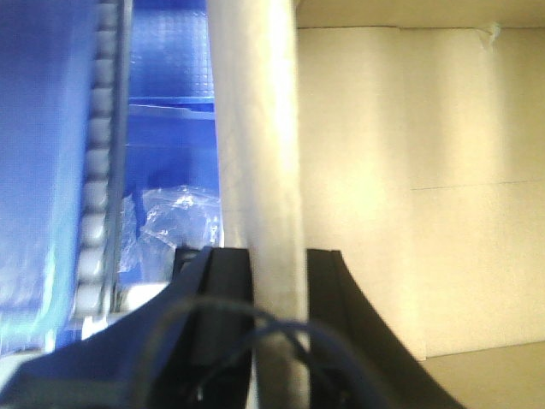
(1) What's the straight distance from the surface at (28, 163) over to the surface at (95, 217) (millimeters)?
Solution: Roughly 83 mm
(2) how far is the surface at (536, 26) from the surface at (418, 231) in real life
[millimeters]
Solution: Roughly 202 mm
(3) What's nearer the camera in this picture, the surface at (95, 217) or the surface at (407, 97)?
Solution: The surface at (407, 97)
